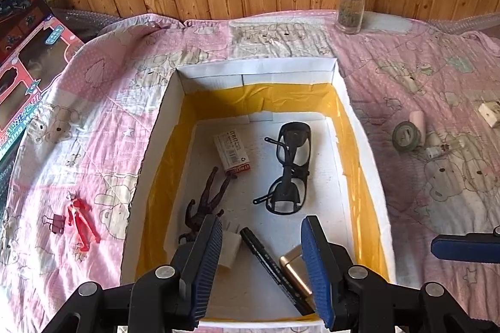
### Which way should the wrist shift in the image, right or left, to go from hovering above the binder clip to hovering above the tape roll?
Right

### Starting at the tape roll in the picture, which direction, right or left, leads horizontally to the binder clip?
Left

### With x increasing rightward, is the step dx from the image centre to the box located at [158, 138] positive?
No

